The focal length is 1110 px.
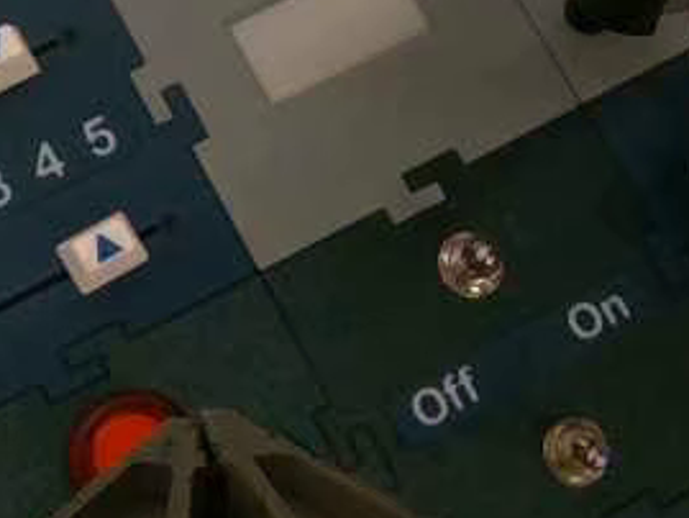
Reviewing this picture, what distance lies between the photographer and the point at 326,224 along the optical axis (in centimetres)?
29.1

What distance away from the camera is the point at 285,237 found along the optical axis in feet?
0.944

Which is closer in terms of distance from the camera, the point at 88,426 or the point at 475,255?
the point at 88,426

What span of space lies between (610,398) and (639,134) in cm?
7.1

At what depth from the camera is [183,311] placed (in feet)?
0.911

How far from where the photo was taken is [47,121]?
0.911 feet

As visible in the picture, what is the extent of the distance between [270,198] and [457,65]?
64mm

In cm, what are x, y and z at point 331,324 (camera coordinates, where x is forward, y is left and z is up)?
(28.6, 0.4, -1.7)

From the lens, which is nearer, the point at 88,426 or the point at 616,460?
the point at 88,426

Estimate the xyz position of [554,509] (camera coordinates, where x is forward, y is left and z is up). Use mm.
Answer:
(292, -51, -63)

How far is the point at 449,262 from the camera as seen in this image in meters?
0.296

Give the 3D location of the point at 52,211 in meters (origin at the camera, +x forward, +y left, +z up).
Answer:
(0.274, 0.074, 0.012)

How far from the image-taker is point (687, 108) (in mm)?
321

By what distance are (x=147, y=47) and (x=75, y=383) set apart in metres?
0.090

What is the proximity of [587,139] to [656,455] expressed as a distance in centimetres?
8.4

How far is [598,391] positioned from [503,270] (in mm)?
39

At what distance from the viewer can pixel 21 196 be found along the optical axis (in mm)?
273

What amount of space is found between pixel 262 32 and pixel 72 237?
7.6 centimetres

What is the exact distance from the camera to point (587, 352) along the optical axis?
302 millimetres

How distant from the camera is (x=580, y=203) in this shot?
0.309 m
